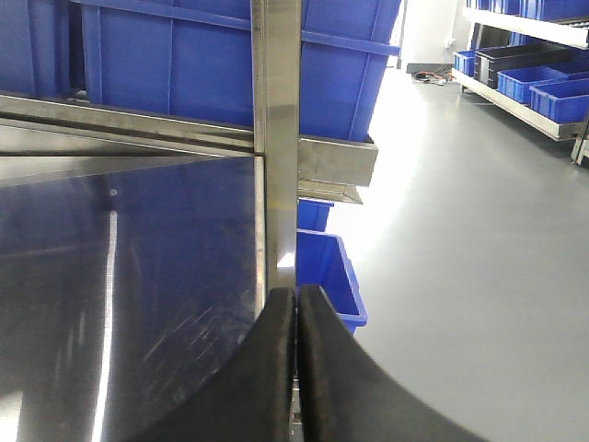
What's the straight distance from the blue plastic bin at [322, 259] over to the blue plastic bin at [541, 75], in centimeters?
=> 273
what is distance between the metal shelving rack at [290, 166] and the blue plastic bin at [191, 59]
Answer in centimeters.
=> 22
